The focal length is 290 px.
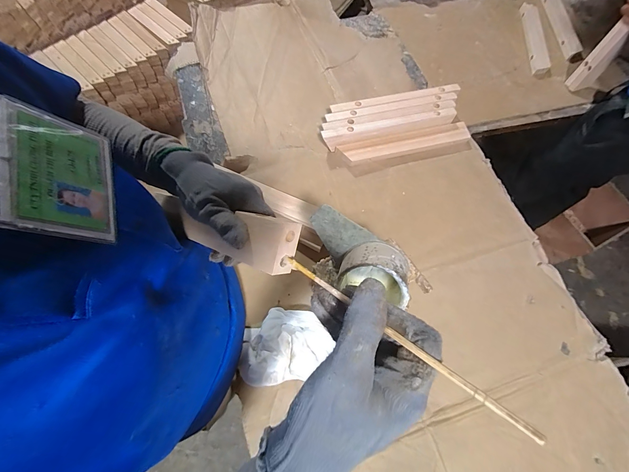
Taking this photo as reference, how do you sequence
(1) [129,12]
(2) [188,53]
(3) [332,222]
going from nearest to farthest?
1. (3) [332,222]
2. (2) [188,53]
3. (1) [129,12]

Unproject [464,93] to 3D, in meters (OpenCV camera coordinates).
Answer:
(0.404, -0.386, 0.790)

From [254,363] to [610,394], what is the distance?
568 mm

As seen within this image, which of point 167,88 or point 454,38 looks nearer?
point 454,38

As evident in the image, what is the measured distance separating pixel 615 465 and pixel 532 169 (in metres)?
0.74

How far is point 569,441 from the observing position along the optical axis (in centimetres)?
45.5

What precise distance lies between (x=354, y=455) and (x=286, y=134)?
0.58 meters

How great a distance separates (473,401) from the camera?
46.3 centimetres

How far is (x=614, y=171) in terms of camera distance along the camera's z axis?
846 millimetres

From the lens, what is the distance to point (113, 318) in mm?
211

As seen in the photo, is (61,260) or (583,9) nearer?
(61,260)

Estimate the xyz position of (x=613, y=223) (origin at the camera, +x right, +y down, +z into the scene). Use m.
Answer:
(1.315, -0.054, 1.287)

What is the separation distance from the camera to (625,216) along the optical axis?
49.44 inches

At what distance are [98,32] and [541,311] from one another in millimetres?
1685

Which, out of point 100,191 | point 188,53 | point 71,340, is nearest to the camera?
point 71,340

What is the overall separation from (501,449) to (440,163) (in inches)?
19.94

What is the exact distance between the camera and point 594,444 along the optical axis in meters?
0.45

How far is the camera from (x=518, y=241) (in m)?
0.56

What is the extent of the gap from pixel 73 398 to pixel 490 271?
23.27 inches

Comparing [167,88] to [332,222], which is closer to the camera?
[332,222]

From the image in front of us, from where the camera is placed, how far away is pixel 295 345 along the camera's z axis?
0.45 metres

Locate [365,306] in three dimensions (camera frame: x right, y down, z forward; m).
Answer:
(0.031, 0.043, 0.178)

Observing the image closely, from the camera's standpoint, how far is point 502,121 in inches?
30.51
